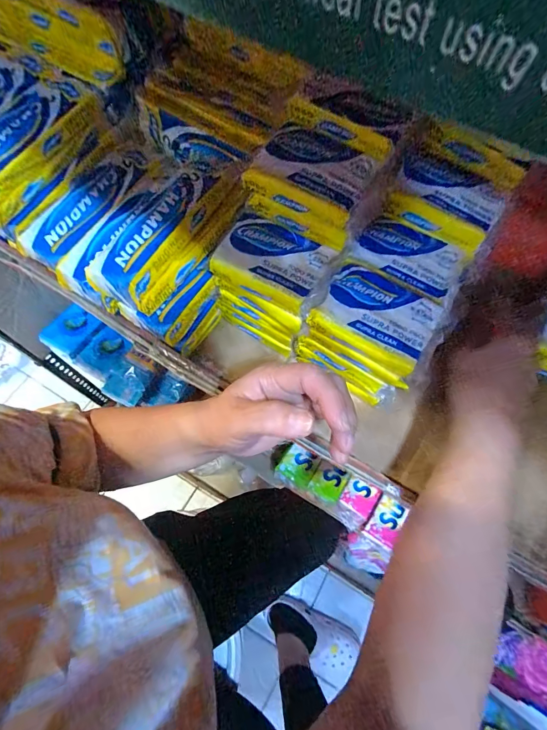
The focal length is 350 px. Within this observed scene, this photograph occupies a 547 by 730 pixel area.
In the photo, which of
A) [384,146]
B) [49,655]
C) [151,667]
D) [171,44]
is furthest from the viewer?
[171,44]

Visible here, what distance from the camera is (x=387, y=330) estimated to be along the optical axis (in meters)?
0.26

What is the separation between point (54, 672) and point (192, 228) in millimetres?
303

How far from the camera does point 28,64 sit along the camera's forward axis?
317 millimetres

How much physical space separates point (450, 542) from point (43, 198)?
0.43m

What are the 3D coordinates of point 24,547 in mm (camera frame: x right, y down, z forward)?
(-160, 117, 212)

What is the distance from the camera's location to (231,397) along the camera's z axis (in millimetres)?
241

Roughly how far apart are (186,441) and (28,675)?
164 millimetres

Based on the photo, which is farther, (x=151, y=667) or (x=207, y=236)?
(x=207, y=236)

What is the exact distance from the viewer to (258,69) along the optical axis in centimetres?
32.2

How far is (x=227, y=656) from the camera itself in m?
0.53

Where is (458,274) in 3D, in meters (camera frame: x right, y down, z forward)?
(0.144, -0.070, 0.279)

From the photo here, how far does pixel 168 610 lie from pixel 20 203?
35.6cm

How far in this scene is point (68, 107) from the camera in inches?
12.21

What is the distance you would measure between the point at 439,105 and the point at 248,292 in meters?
0.18

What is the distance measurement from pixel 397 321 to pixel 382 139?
0.13 meters

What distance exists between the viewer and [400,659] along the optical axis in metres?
0.21

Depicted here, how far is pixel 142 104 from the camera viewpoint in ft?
1.07

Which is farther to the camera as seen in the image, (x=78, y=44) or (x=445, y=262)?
(x=78, y=44)

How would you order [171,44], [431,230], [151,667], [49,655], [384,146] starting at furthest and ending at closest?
[171,44] > [431,230] > [384,146] > [151,667] > [49,655]

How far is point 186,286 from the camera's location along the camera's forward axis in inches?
11.50

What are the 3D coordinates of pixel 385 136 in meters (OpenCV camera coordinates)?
(0.079, -0.163, 0.261)

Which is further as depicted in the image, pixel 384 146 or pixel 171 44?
pixel 171 44
